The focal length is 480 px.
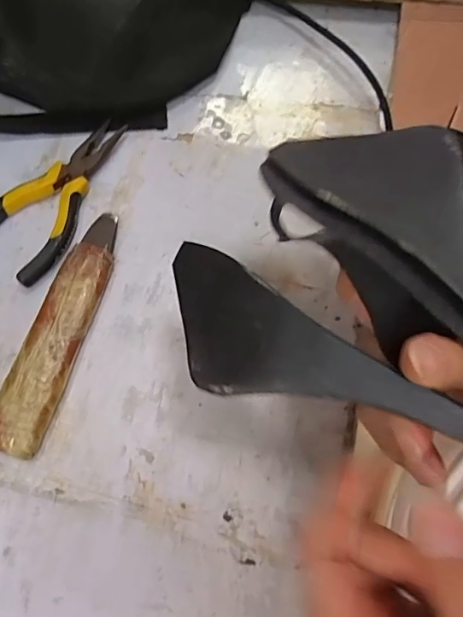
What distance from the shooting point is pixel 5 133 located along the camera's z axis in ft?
1.31

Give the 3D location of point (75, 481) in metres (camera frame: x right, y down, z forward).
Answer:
(-0.106, 0.117, 0.308)

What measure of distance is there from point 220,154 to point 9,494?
0.31 metres

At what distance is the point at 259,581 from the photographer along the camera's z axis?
0.30 m

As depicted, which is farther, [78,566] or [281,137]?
[281,137]

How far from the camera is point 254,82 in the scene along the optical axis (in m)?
0.45

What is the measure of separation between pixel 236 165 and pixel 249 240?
2.75 inches

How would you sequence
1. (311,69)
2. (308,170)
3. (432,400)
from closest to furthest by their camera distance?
(432,400)
(308,170)
(311,69)

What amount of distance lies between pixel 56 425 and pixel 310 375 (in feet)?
0.61

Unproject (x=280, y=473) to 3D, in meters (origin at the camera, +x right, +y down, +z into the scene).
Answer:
(0.031, 0.111, 0.326)

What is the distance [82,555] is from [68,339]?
14.4cm

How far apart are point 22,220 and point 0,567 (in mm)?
256

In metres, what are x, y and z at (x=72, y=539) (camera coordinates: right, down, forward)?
(-0.105, 0.151, 0.296)

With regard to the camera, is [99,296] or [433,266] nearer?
[433,266]

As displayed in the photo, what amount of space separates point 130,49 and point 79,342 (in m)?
0.26

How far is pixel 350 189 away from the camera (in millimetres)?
263

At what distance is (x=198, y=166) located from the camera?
40.5 cm

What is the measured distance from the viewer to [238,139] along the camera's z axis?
41.8 cm

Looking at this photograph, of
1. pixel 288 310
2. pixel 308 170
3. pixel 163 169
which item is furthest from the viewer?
pixel 163 169

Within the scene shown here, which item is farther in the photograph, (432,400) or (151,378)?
(151,378)

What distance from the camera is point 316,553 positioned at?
12.12 inches

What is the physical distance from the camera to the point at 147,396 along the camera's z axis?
0.33 metres

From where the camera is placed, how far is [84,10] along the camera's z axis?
390mm
